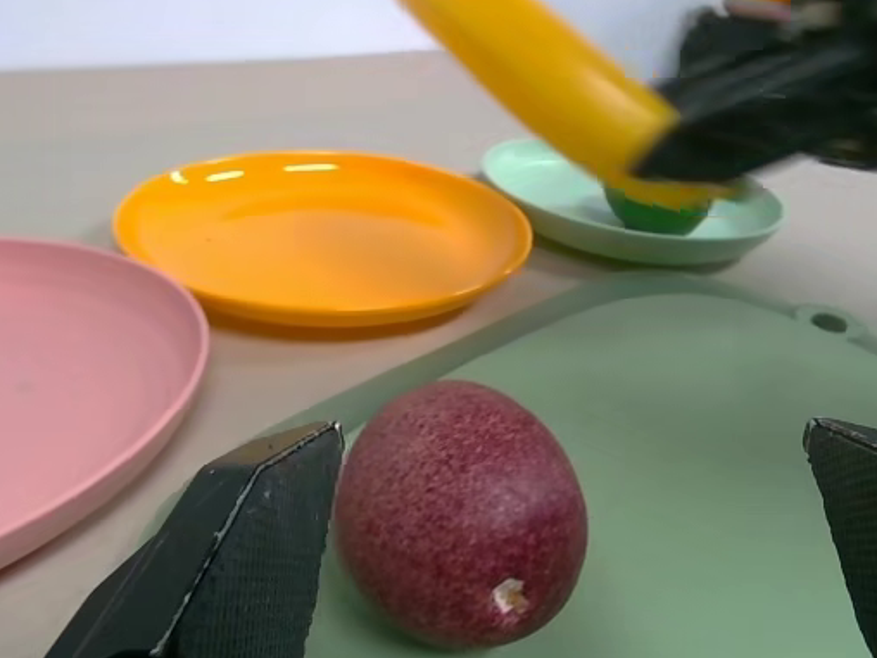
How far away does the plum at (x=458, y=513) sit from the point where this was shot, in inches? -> About 5.5 in from the camera.
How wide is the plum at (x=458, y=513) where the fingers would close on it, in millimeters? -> Around 61 mm, I'd say.
